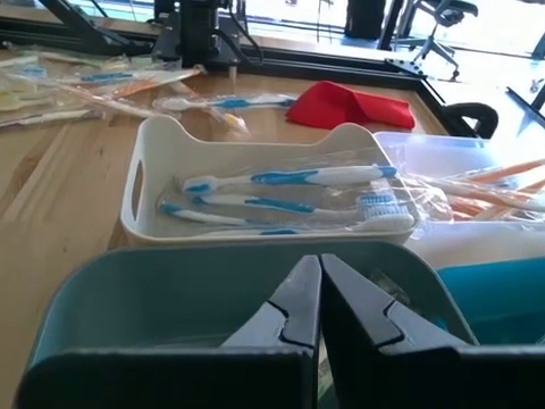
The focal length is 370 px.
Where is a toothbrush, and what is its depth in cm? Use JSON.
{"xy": [345, 175], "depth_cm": 28.3}
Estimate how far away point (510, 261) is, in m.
0.250
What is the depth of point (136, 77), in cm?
47.7
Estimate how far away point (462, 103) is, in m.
0.532
